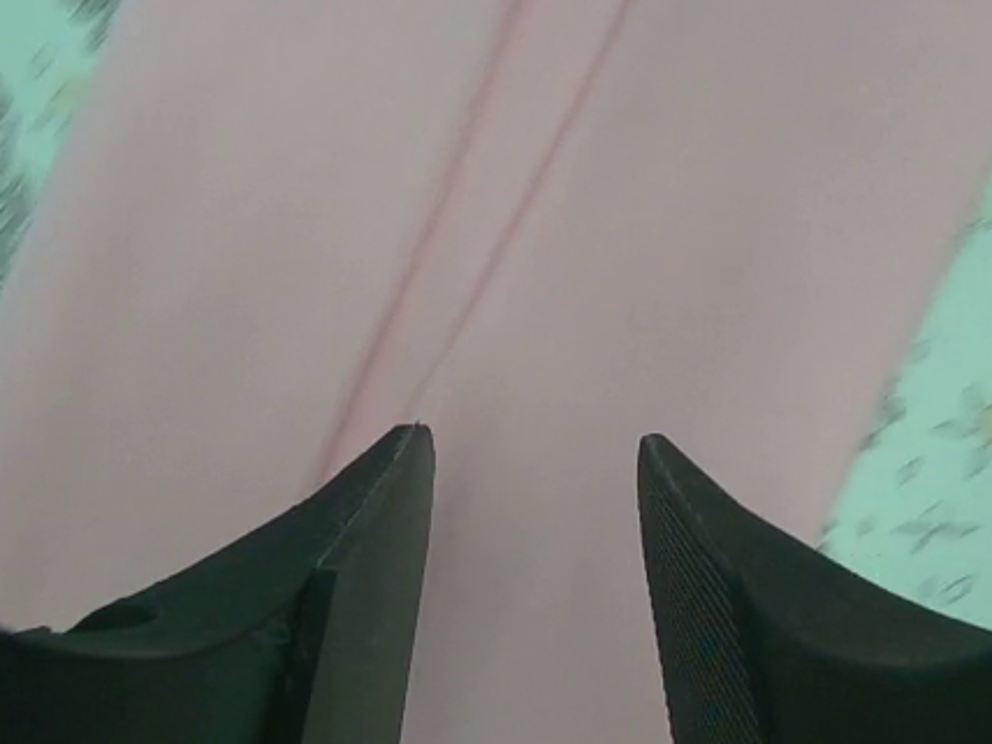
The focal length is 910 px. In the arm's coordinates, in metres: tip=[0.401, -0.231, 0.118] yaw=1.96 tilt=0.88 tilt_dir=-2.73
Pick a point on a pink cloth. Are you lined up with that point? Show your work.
Pink cloth: at (592, 193)
Going straight down, the gripper lands at: (542, 406)
Offset right in the picture ≈ 0.014 m
Offset up in the picture ≈ 0.059 m
Picture right, in the arm's axes = (cos(yaw), sin(yaw)) = (cos(1.96), sin(1.96)) = (-0.379, 0.925)
Picture up, in the arm's axes = (-sin(yaw), cos(yaw)) = (-0.925, -0.379)
Move = offset right × picture right + offset up × picture up = 0.014 × (-0.379, 0.925) + 0.059 × (-0.925, -0.379) = (-0.060, -0.009) m
Target = tip + move = (0.401, -0.231) + (-0.060, -0.009) = (0.341, -0.240) m
Length of the move = √((-0.060)² + (-0.009)²) = 0.061 m
Lined up (within 0.02 m)? 0.061 ≥ 0.02, so no
